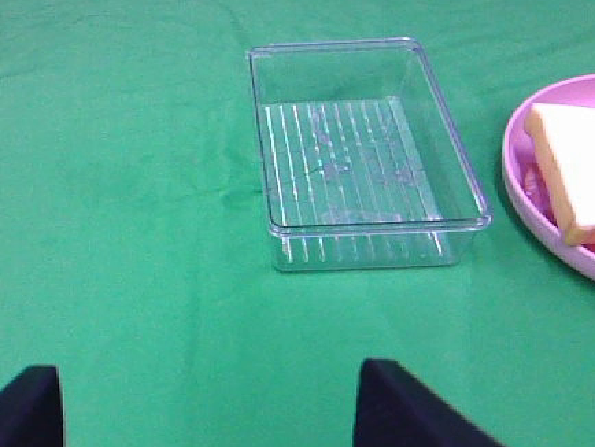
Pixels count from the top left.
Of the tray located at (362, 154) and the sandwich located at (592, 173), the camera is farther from the tray.
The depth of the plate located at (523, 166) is 48.4 cm.
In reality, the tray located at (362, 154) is 13.7 cm wide.
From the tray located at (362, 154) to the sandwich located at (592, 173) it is 15.0 cm.
